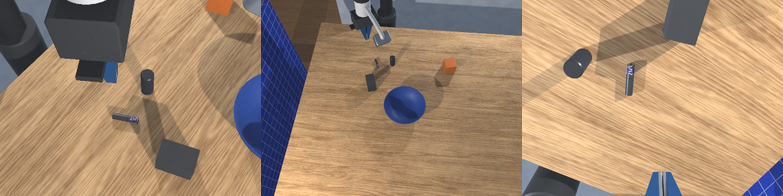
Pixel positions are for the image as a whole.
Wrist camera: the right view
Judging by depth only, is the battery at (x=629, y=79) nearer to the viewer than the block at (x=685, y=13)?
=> No
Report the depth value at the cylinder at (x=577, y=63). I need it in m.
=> Looks like 0.26 metres.
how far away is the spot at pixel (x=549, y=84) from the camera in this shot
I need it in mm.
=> About 331 millimetres.
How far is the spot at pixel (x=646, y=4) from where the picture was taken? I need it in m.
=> About 0.29 metres.
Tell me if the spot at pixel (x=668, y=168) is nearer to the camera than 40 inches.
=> Yes
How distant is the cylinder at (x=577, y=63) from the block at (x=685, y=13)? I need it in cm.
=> Just about 13 centimetres.
